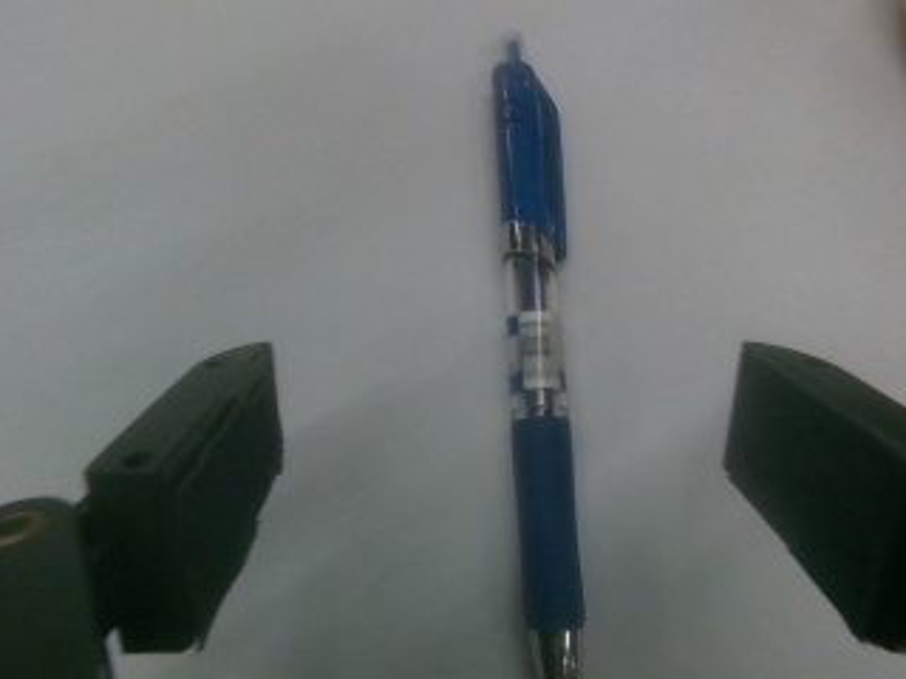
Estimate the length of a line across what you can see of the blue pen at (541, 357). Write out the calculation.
Real span ≈ 1.1 cm
Opposite edges: (510, 359), (560, 357)
Span in the image = √((560 - 510)² + (359 - 357)²) = 50 px
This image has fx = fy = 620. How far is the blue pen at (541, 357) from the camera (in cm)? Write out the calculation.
Depth = focal length · real span / span in the image = 620 · 1.1 / 50 = 13.6 cm
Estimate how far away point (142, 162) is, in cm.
14.5
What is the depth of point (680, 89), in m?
0.158
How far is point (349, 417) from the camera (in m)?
0.129
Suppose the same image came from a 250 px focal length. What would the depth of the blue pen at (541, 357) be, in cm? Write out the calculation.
Depth = focal length · real span / span in the image = 250 · 1.1 / 50 = 5.5 cm
